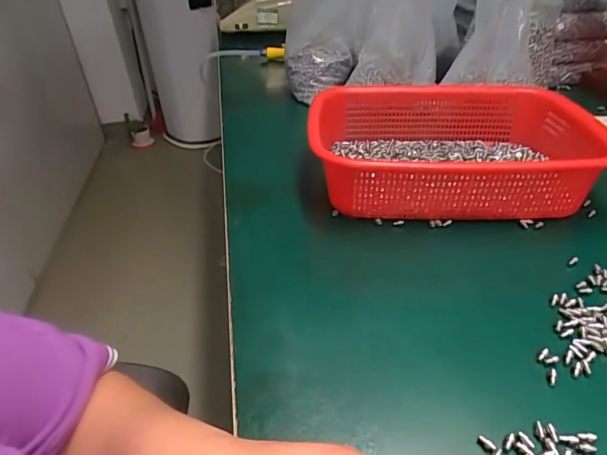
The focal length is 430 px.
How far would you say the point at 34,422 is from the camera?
0.790 feet

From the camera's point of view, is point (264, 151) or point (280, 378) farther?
point (264, 151)

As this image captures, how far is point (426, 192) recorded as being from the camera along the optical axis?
15.14 inches

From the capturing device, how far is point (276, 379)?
0.907 ft

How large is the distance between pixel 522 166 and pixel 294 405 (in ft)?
0.861

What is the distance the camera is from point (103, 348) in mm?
333

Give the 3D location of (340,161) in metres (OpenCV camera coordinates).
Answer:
(0.032, -0.057, 0.366)

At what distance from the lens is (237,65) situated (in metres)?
1.020

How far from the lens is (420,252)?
38.6 cm

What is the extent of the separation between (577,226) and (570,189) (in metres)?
0.043

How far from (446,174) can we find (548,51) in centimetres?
40.6

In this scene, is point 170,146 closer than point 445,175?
No

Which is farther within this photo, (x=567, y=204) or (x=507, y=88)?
(x=507, y=88)

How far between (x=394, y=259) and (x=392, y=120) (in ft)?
0.742

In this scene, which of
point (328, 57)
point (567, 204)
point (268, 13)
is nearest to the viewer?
point (567, 204)

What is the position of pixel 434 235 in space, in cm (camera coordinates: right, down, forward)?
(12.5, 0.8, 40.2)

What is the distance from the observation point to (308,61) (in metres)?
0.685

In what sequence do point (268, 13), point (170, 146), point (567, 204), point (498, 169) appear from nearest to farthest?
point (498, 169) → point (567, 204) → point (268, 13) → point (170, 146)

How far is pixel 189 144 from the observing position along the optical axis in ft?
8.585

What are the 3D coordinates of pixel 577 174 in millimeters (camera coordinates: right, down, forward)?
(237, -46, 360)

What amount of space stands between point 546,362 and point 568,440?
0.054 m

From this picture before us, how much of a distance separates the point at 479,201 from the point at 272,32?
97.5cm

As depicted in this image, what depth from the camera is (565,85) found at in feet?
2.316
